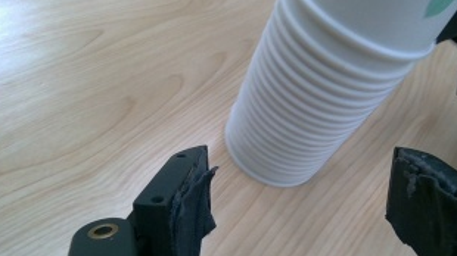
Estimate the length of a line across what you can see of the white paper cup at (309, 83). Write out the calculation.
True size ~ 6.7 cm
Endpoints: (253, 59), (371, 111)
Size in pixels = sqrt((371 - 253)**2 + (111 - 59)**2) = 129 px
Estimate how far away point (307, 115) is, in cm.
15.8
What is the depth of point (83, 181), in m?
0.169
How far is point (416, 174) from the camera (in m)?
0.089
